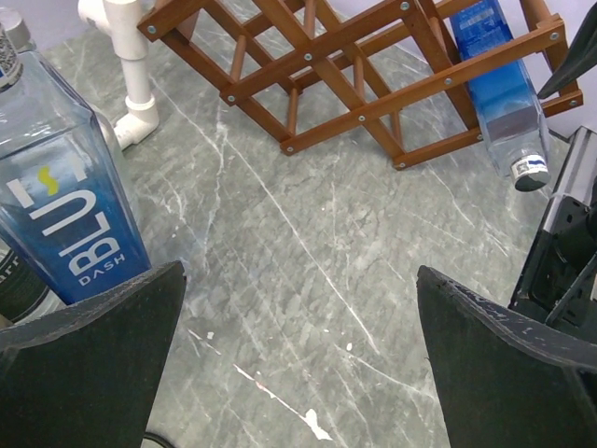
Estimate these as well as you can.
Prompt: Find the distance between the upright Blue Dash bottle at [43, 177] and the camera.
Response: 18.2cm

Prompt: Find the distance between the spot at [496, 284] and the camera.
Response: 48.4cm

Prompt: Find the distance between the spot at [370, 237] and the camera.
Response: 49.3cm

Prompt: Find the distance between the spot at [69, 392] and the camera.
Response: 8.3cm

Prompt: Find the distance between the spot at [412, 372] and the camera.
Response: 41.3cm

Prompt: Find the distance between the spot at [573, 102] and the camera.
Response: 43.7cm

